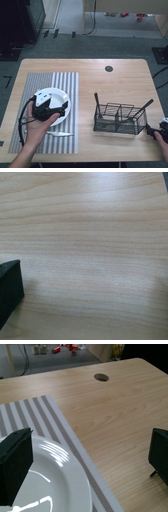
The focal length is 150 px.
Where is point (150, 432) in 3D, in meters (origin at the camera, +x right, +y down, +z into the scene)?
(0.151, 0.010, 0.352)

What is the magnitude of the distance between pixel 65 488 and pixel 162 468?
167mm

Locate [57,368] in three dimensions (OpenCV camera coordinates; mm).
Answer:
(-318, -723, 1821)

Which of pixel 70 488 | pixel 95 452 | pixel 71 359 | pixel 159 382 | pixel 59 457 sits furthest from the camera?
pixel 71 359

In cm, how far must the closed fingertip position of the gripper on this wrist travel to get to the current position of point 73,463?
13.5

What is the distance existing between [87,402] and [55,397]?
0.275ft

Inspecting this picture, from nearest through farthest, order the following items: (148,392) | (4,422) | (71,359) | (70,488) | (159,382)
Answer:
(70,488), (4,422), (148,392), (159,382), (71,359)

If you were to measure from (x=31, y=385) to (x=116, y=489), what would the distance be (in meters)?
0.344

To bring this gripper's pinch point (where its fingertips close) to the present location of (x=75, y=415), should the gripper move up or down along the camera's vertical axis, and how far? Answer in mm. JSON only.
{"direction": "up", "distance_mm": 37}

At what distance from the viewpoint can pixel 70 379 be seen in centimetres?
46.5

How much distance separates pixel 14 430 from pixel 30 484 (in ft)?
0.417

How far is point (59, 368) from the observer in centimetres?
182.5

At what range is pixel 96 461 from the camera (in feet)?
0.935

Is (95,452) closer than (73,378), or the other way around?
(95,452)

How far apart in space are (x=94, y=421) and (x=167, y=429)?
0.578 ft

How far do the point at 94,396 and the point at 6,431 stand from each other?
0.242m

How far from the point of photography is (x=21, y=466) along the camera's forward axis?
3.07 inches

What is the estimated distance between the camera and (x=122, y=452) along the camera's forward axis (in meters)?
0.307

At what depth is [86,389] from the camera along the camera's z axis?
43.7 centimetres

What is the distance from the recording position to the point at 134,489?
0.258m

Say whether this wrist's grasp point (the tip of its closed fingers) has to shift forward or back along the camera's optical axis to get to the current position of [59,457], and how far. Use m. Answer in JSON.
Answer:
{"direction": "forward", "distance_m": 0.130}

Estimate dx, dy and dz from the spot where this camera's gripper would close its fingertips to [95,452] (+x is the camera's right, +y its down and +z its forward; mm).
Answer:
(17, 41, 184)

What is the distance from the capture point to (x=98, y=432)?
334mm

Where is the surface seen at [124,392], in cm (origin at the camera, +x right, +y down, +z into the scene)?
(12.0, -10.6, 45.3)

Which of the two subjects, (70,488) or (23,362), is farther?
(23,362)

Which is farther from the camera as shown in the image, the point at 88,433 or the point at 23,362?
the point at 23,362

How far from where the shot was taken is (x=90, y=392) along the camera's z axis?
0.432m
